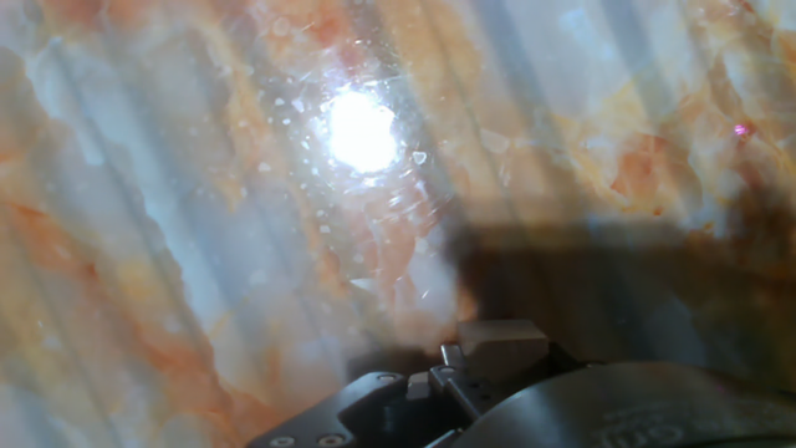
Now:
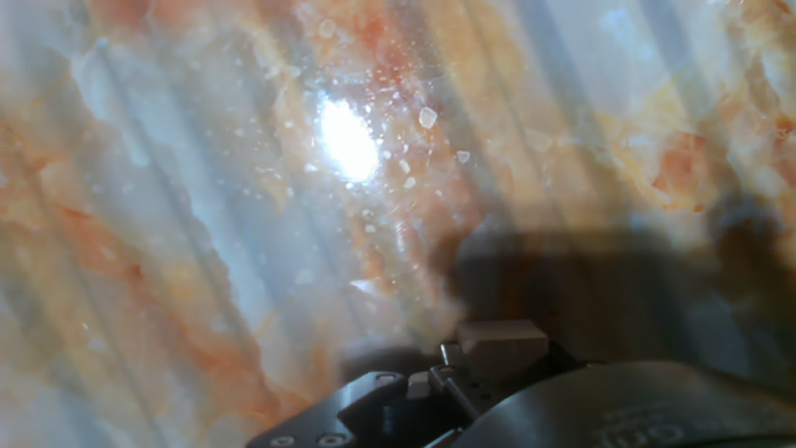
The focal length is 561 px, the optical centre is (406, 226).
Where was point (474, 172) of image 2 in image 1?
[430, 173]
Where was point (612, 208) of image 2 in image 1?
[570, 211]
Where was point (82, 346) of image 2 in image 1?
[37, 344]
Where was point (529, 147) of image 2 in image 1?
[486, 148]
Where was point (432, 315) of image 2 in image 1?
[386, 317]
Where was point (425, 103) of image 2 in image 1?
[382, 103]
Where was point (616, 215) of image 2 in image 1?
[574, 218]
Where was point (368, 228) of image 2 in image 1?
[323, 229]
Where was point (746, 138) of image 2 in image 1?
[708, 141]
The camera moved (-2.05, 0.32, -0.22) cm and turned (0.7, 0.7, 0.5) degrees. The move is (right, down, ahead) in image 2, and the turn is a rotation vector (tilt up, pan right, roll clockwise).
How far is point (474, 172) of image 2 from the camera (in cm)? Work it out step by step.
Match in image 1: (430, 173)
Lens distortion: small
With the camera's turn undone = (430, 173) rotated by (-0.7, -0.7, -0.5) degrees = (423, 180)
Parallax in x = 423 − 474 = -51 px
Pixels from centre = 423 − 406 = 17 px
Depth = (focal length × move right − pixels from centre × move ahead) ÷ parallax = (561 × (-2.05) − 17 × (-0.22)) ÷ (-51) = (-1150.05 − (-3.74)) ÷ (-51) = -1146.31 ÷ (-51) = 22.5 cm
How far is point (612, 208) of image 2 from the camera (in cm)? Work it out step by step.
Match in image 1: (570, 211)
Lens distortion: small
With the camera's turn undone = (570, 211) rotated by (-0.7, -0.7, -0.5) degrees = (562, 217)
Parallax in x = 562 − 612 = -50 px
Pixels from centre = 562 − 406 = 156 px
Depth = (focal length × move right − pixels from centre × move ahead) ÷ parallax = (561 × (-2.05) − 156 × (-0.22)) ÷ (-50) = (-1150.05 − (-34.32)) ÷ (-50) = -1115.73 ÷ (-50) = 22.3 cm
